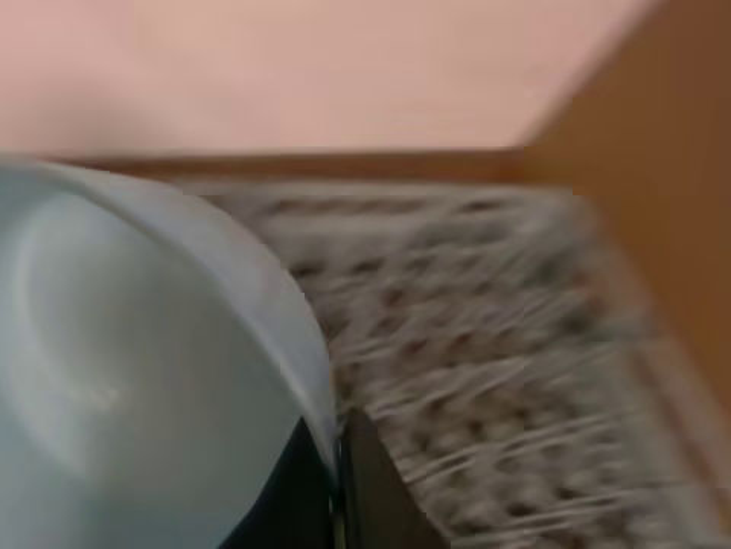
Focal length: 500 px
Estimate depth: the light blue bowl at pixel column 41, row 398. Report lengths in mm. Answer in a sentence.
The depth of the light blue bowl at pixel column 41, row 398 is 126 millimetres.

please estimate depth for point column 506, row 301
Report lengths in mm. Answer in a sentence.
By my estimate, point column 506, row 301 is 499 millimetres from the camera.

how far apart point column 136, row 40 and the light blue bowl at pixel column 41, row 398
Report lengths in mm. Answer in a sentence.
distance from point column 136, row 40 to the light blue bowl at pixel column 41, row 398 is roughly 310 millimetres

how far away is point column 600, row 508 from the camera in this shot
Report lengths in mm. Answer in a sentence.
The distance between the lens and point column 600, row 508 is 425 millimetres.

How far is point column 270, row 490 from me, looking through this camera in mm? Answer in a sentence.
The depth of point column 270, row 490 is 64 millimetres.

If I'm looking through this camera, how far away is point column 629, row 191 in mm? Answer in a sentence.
The distance from the camera to point column 629, row 191 comes out to 567 millimetres.

